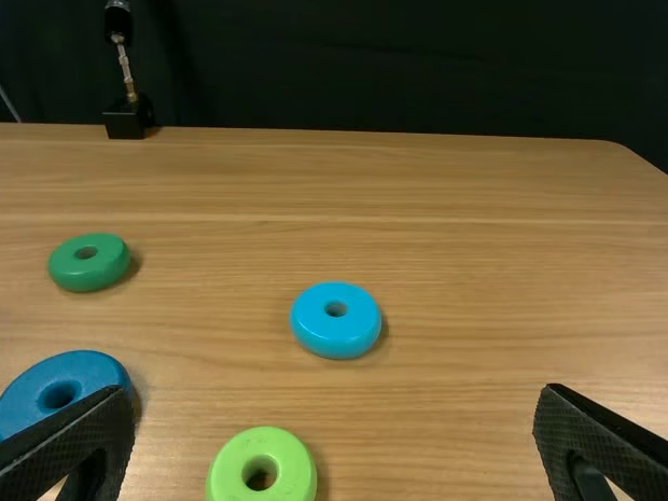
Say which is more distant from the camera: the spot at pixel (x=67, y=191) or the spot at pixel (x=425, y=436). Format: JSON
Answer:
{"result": "spot at pixel (x=67, y=191)"}
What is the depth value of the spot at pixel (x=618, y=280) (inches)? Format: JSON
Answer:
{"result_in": 14}
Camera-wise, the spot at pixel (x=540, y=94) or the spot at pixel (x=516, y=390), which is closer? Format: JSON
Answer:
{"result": "spot at pixel (x=516, y=390)"}
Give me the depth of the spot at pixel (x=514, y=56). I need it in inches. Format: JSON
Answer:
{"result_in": 24}
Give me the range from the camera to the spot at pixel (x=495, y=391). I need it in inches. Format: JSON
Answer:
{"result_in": 10}
